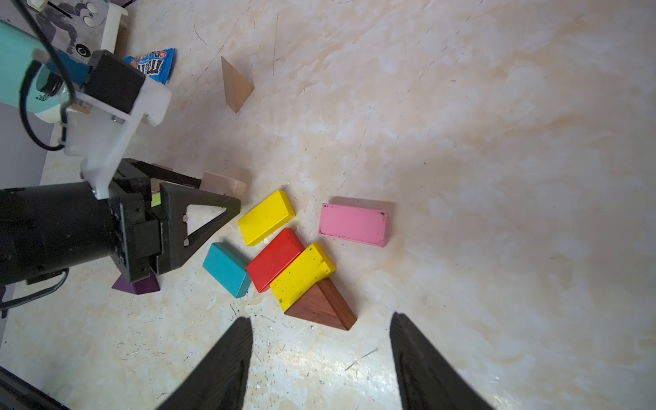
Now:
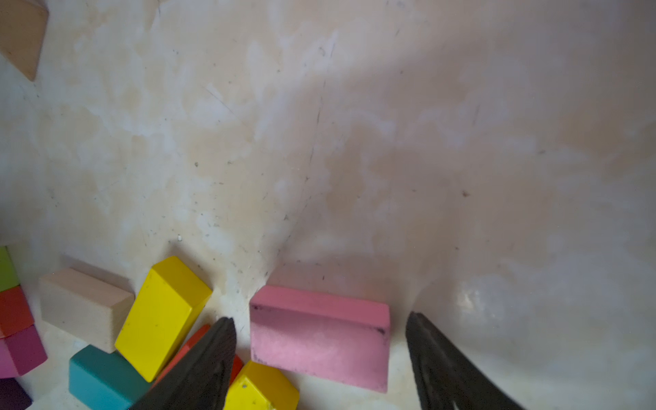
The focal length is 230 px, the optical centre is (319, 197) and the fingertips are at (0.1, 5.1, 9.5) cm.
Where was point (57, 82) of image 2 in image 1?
[248, 113]
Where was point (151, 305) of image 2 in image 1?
[265, 207]
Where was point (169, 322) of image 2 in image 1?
[274, 215]
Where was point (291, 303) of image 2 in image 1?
[342, 205]
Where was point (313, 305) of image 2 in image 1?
[352, 205]
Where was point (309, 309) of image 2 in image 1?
[351, 206]
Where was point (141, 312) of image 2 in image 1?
[259, 211]
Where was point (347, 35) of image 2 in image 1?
[381, 102]
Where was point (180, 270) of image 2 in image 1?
[285, 195]
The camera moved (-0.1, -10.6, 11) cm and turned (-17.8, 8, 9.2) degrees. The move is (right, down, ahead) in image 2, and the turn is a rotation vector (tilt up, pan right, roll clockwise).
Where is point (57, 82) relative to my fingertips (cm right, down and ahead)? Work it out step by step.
In image 1: (248, 113)
Lens distortion: small
Corrected for the turn = (248, 113) rotated by (17.8, -8, -9.2) degrees = (171, 29)
Parallax in x = 171 − 57 = 114 px
Pixels from centre = 171 − 319 = -148 px
Depth = (focal length × move right − pixels from centre × move ahead) / parallax = (230 × (-0.1) − (-148) × 11) / 114 = (-23 − (-1628)) / 114 = 1605 / 114 = 14.1 cm
Right of the camera ≈ -16.1 cm
Down from the camera ≈ -6.6 cm
Offset = (right, down, depth) − fingertips = (-16.1, -6.6, 14.1) − (0.1, 5.1, 9.5) = (-16.2, -11.7, 4.6) cm
Between the fingers? no
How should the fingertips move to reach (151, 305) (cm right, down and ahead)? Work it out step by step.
In image 1: (265, 207)
Lens distortion: small
Corrected for the turn = (265, 207) rotated by (17.8, -8, -9.2) degrees = (224, 145)
Parallax in y = 145 − 305 = -160 px
Pixels from centre = 145 − 197 = -52 px
Depth = (focal length × move down − pixels from centre × move ahead) / parallax = (230 × (-10.6) − (-52) × 11) / (-160) = (-2438 − (-572)) / (-160) = -1866 / (-160) = 11.7 cm
Right of the camera ≈ -8.6 cm
Down from the camera ≈ 5.2 cm
Offset = (right, down, depth) − fingertips = (-8.6, 5.2, 11.7) − (0.1, 5.1, 9.5) = (-8.7, 0.1, 2.2) cm
Between the fingers? no
